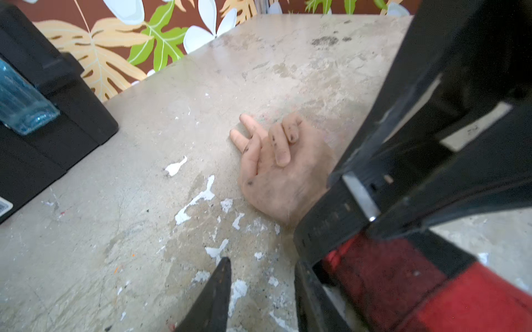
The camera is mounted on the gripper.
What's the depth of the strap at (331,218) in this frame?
8.7 cm from the camera.
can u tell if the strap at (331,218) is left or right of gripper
Right, that's it.
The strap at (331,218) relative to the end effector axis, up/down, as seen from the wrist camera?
That's 2.7 cm up, gripper frame.
